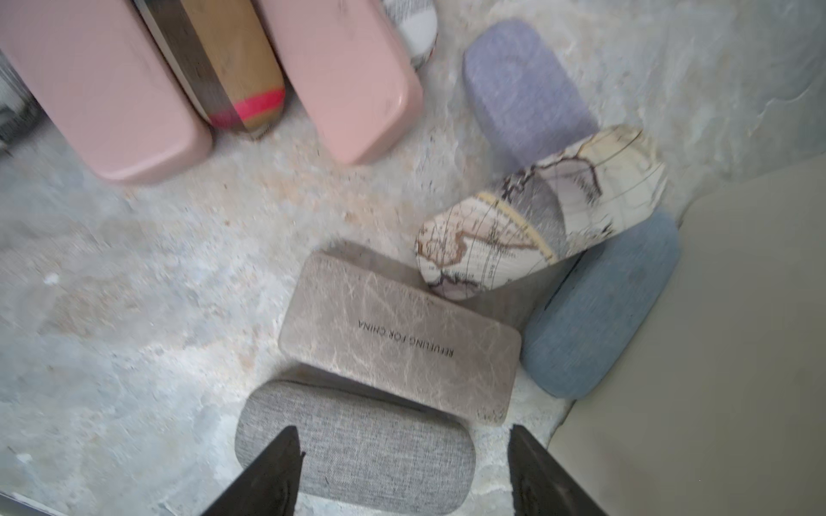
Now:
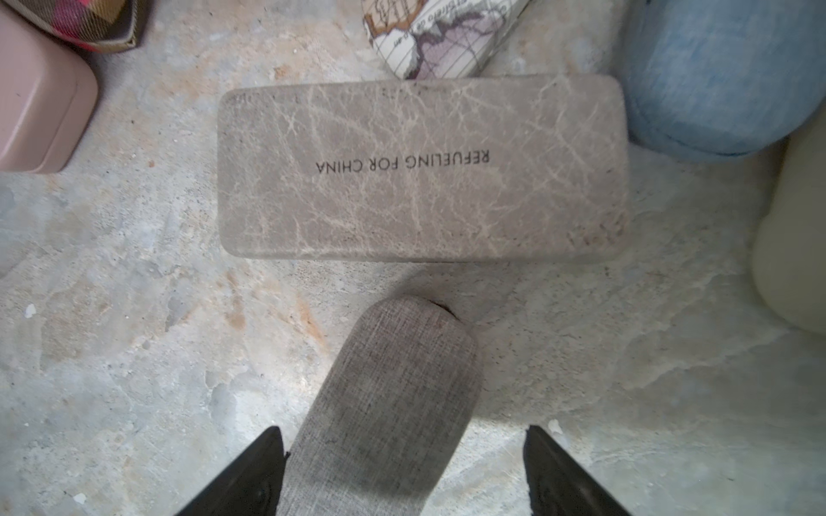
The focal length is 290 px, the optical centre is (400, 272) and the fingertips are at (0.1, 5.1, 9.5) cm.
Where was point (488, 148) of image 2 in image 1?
[453, 349]
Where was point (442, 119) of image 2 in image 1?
[435, 324]
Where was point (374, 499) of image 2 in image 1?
out of view
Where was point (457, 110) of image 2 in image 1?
[444, 322]
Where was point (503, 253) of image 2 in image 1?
[444, 410]
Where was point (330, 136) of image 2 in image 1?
[372, 308]
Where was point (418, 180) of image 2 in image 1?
[413, 353]
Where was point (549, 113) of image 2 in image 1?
[486, 342]
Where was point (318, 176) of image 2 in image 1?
[357, 329]
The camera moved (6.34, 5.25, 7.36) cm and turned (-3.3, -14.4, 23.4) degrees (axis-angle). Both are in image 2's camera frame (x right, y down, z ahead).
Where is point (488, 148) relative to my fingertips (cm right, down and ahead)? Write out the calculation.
Same point in image 1: (453, 349)
Lens distortion: small, but non-square pixels can throw off triangulation
Depth ≈ 10.8 cm
Right of the camera ≈ 3.3 cm
Down from the camera ≈ -4.4 cm
From the fingertips = (right, down, depth) - fingertips = (3.3, -4.4, 10.8) - (0.1, 5.1, 9.5) = (3.2, -9.5, 1.3) cm
Is that point where the fingertips would close? no
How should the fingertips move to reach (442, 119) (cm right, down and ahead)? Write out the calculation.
Same point in image 1: (435, 324)
Lens distortion: small, but non-square pixels can throw off triangulation
Depth ≈ 10.9 cm
Right of the camera ≈ 1.6 cm
Down from the camera ≈ -5.4 cm
From the fingertips = (right, down, depth) - fingertips = (1.6, -5.4, 10.9) - (0.1, 5.1, 9.5) = (1.5, -10.5, 1.4) cm
Is that point where the fingertips would close? no
